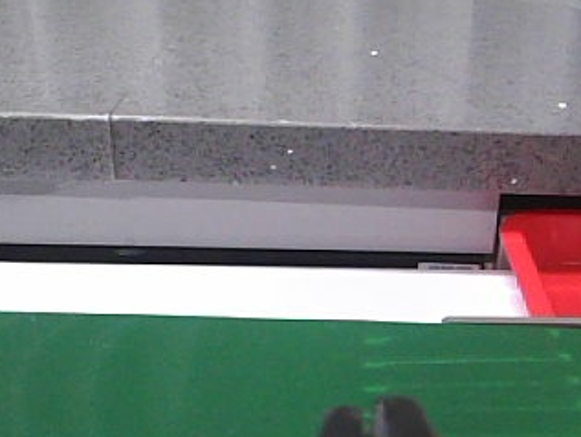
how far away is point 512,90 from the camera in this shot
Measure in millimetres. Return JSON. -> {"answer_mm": 558}
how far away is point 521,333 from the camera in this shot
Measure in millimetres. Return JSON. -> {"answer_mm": 352}
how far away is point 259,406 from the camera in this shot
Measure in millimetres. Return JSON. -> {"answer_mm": 313}
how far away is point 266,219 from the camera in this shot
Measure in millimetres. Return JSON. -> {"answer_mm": 542}
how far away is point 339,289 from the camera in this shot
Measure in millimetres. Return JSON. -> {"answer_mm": 524}
